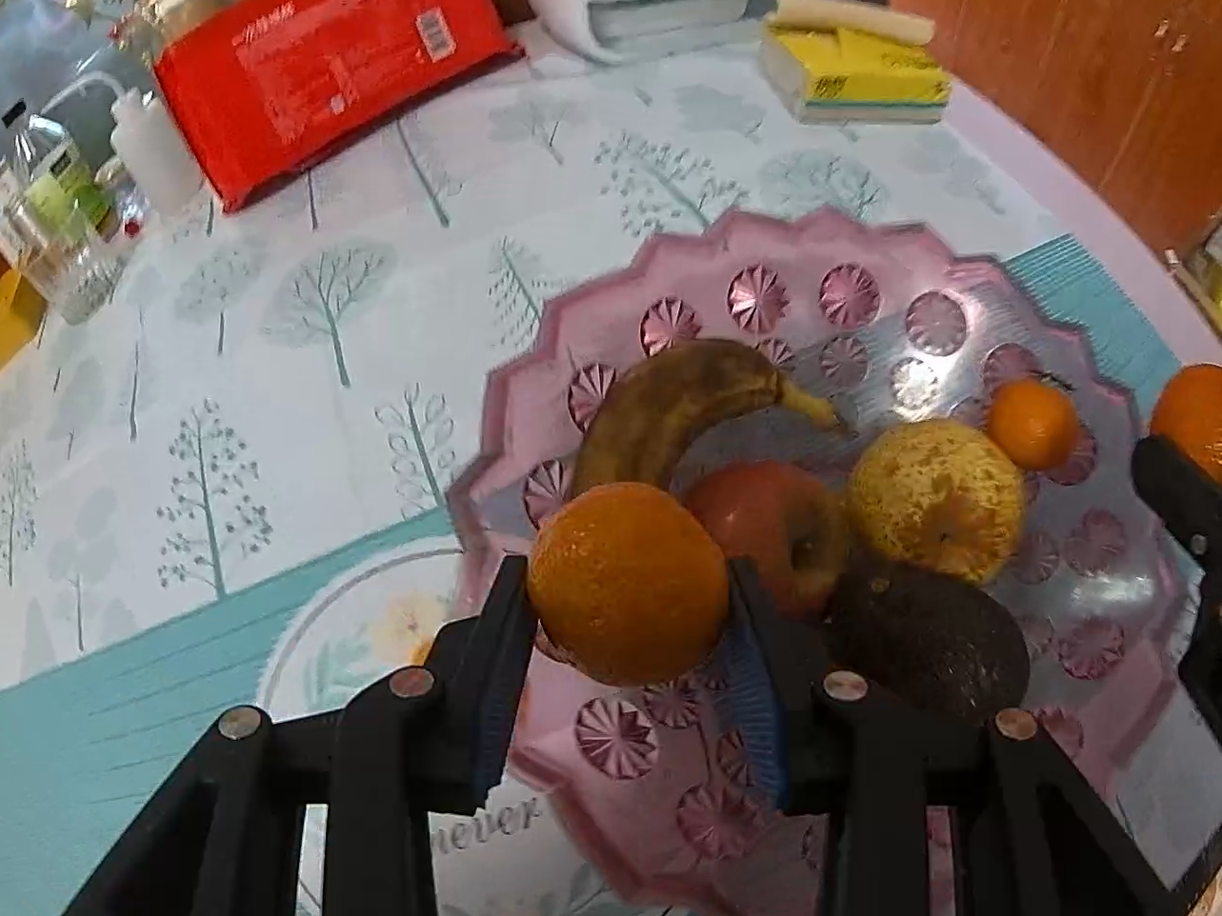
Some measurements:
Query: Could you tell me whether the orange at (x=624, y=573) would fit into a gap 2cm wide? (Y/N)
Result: N.
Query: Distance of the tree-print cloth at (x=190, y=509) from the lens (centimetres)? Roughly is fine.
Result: 26cm.
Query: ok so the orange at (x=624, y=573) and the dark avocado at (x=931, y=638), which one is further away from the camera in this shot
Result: The dark avocado.
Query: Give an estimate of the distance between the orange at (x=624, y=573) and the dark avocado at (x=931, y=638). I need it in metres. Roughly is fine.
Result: 0.11m.
